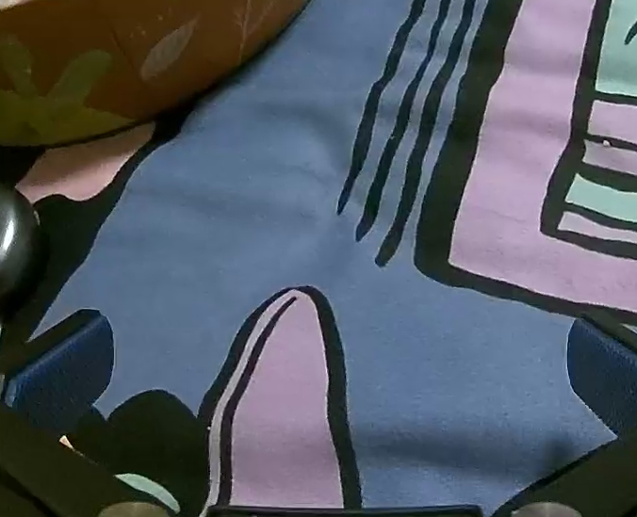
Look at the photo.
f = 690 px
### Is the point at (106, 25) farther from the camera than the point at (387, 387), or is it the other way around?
the point at (106, 25)

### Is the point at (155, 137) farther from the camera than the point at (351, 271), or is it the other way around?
the point at (155, 137)

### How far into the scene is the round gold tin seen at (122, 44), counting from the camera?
26.3 centimeters

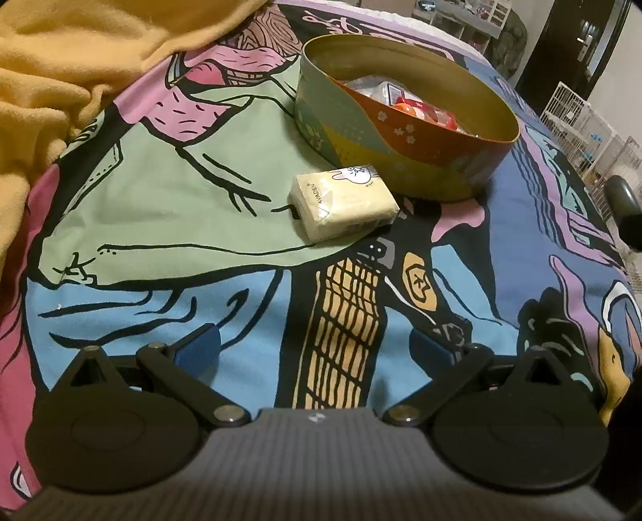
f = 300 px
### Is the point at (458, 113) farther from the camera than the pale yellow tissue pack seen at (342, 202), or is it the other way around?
the point at (458, 113)

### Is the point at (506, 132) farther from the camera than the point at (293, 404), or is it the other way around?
the point at (506, 132)

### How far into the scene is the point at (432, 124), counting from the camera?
20.7 centimeters

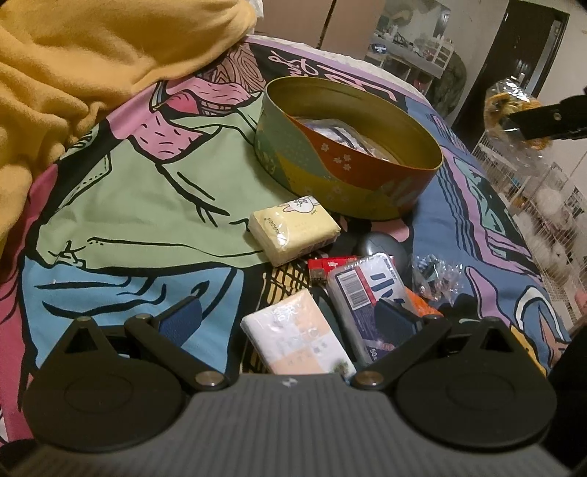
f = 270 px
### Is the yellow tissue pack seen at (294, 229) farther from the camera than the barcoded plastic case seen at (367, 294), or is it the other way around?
the yellow tissue pack

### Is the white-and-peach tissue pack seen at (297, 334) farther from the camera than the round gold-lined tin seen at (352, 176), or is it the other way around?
the round gold-lined tin

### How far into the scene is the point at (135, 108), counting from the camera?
32.8 centimeters

